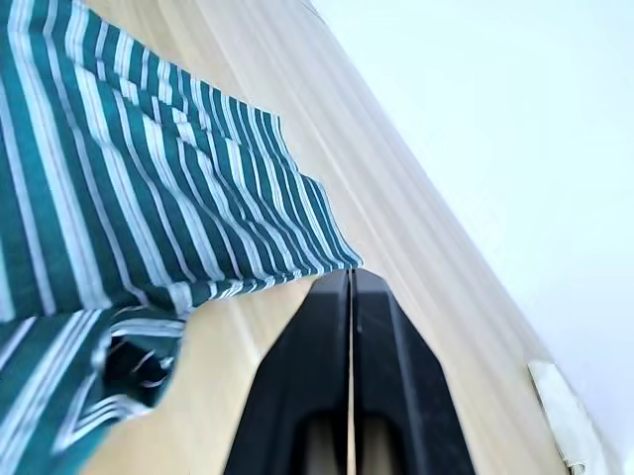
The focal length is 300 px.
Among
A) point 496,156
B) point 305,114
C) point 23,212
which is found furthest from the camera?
point 496,156

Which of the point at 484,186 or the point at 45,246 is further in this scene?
the point at 484,186

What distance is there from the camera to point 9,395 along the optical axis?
0.382ft

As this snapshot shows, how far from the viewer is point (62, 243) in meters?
0.159

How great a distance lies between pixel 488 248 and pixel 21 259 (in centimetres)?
79.3

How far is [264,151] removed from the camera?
13.65 inches

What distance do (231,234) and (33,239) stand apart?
0.388 feet

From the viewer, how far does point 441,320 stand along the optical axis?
1.429ft

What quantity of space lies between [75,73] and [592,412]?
0.932 meters

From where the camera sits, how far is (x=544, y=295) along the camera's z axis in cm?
65.9

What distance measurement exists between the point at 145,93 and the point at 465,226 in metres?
0.703

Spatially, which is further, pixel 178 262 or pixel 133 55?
pixel 133 55

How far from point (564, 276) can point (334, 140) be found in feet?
1.853

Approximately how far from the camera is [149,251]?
0.188 meters

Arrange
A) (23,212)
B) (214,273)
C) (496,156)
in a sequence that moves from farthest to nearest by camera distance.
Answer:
(496,156), (214,273), (23,212)

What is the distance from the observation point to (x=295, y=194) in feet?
1.138

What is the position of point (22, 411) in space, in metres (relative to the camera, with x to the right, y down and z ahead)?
(-0.118, 0.062, 0.116)

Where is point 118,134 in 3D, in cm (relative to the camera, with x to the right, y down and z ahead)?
(-14.9, -8.8, 22.1)

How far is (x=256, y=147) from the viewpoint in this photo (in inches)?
13.39

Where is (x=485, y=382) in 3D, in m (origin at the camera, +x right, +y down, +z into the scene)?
(0.240, 0.187, 0.438)

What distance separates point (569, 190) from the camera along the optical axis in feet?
2.050

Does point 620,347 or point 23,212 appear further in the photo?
point 620,347
